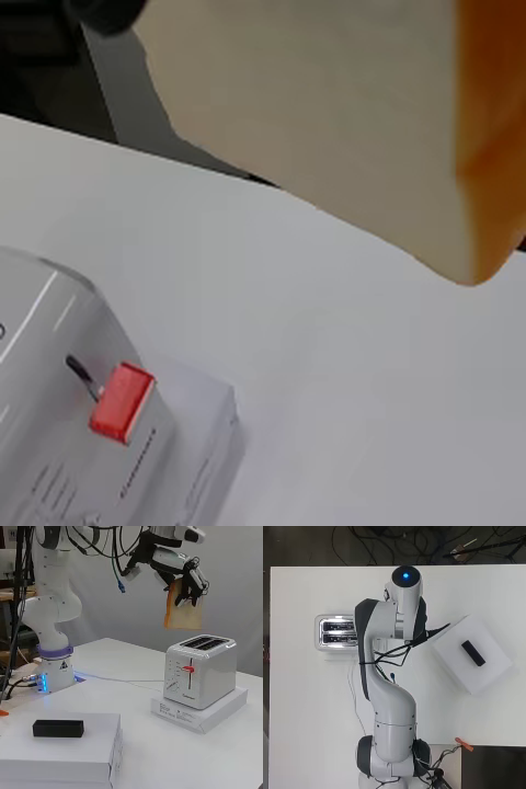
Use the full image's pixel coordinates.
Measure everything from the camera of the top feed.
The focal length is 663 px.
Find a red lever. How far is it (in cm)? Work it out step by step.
Pixel: (119, 402)
Opposite edges: (105, 435), (137, 368)
Span in pixels = sqrt((137 - 105)^2 + (435 - 368)^2) = 74 px
Physical span ≈ 3.6 cm
Depth = focal length * physical span / span in pixels = 663 * 3.6 / 74 = 32.3 cm
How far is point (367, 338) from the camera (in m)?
0.52
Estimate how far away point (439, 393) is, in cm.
49.2
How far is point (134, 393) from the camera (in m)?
0.33
